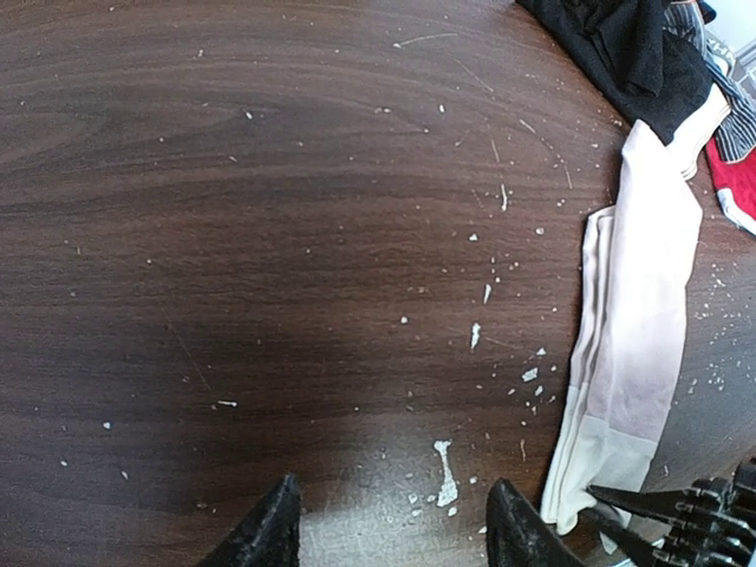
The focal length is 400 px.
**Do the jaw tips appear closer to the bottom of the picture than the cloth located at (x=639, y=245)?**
Yes

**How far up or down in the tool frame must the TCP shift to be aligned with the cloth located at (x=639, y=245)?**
Up: 23 millimetres

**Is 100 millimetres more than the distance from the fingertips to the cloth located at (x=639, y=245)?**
No

